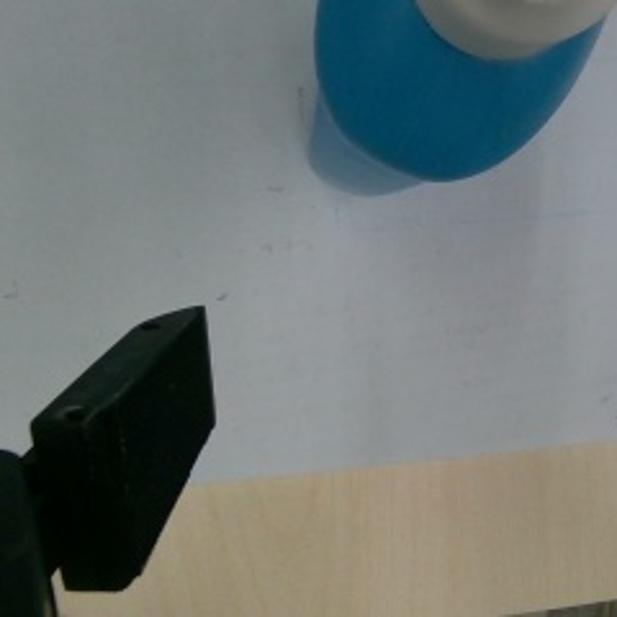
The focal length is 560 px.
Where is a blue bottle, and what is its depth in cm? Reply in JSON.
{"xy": [448, 73], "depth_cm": 9.1}
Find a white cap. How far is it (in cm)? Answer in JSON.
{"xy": [497, 29], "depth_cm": 7.7}
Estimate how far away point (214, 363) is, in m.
0.27
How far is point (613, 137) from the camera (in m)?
0.26
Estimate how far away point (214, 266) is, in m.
0.26
